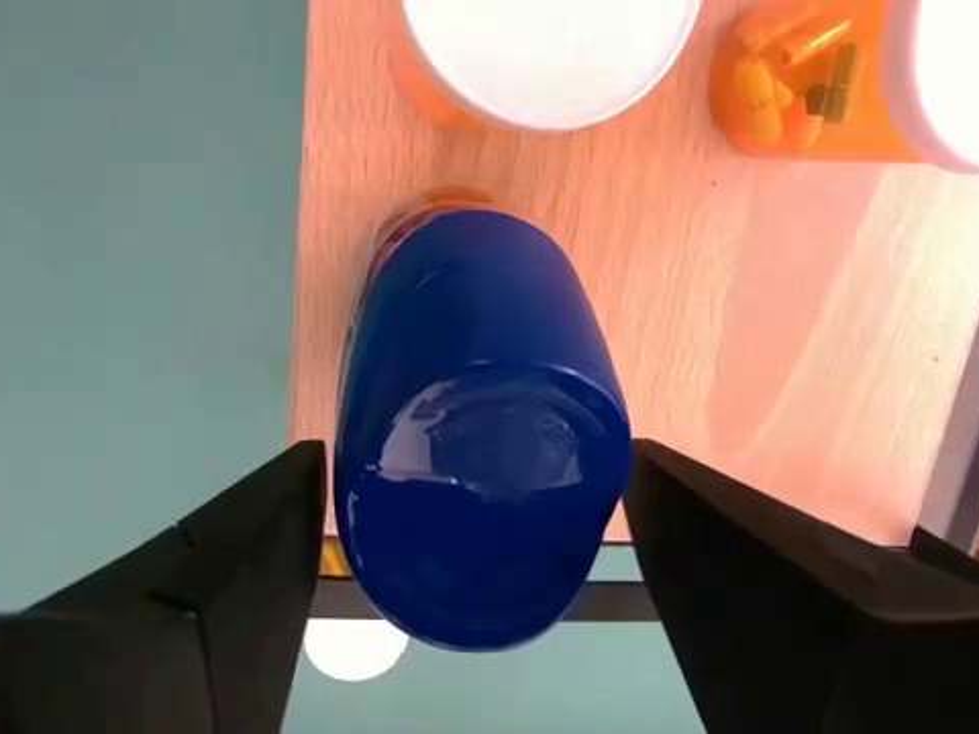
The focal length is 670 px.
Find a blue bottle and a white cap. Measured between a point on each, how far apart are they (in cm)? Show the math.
Blue bottle: at (484, 435), depth ~ 9.0 cm
White cap: at (547, 64), depth ~ 9.7 cm
Difference in the image plane ~ 5.5 cm
Depth difference = 9.7 - 9.0 = 0.7 cm
Distance = sqrt(difference in the image plane**2 + depth difference**2) = sqrt(5.5**2 + 0.7**2) = 5.5 cm
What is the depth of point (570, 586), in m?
0.098
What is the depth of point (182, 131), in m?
0.288
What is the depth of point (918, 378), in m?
0.194
